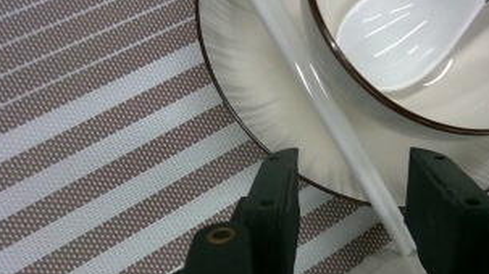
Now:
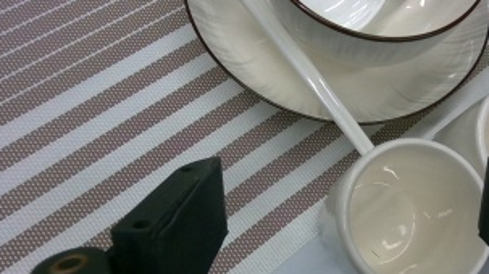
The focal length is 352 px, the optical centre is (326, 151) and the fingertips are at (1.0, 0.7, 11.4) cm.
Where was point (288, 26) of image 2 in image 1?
[320, 67]
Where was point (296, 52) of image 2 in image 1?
[327, 101]
